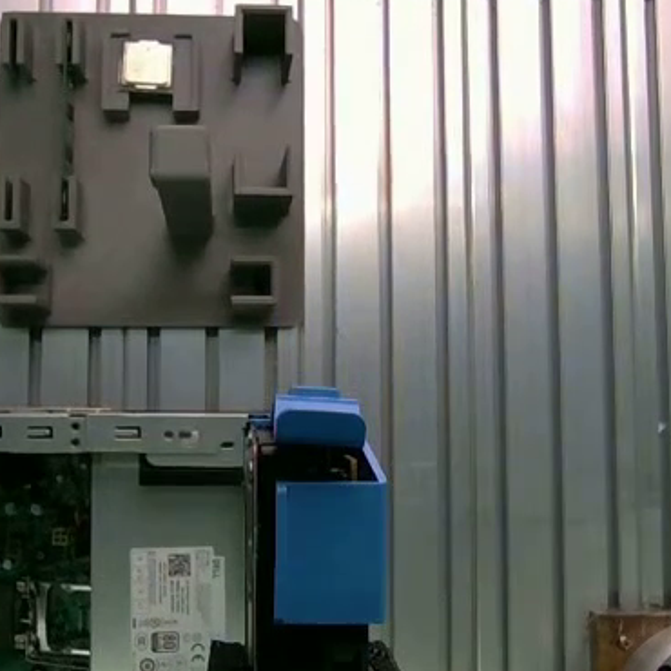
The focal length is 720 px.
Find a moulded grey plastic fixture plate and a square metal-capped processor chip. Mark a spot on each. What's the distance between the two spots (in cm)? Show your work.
Moulded grey plastic fixture plate: at (120, 276), depth ≈ 47.8 cm
Square metal-capped processor chip: at (147, 58), depth ≈ 47.6 cm
Offset in the image plane ≈ 14.6 cm
Depth offset = 47.8 - 47.6 = 0.2 cm
Straight-line distance = √(offset in the image plane² + depth offset²) = √(14.6² + 0.2²) = 14.6 cm
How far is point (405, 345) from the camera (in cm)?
49.1
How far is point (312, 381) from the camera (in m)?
0.487
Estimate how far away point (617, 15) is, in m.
0.519
